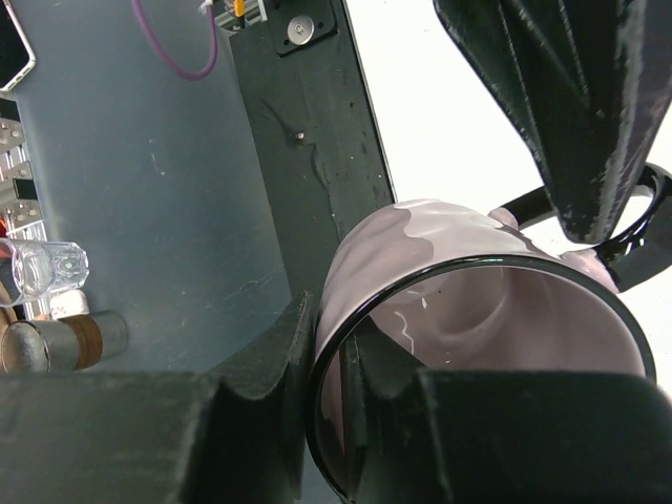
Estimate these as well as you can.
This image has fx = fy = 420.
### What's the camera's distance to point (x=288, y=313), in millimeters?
119

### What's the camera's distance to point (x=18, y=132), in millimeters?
609

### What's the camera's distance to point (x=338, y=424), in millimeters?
118

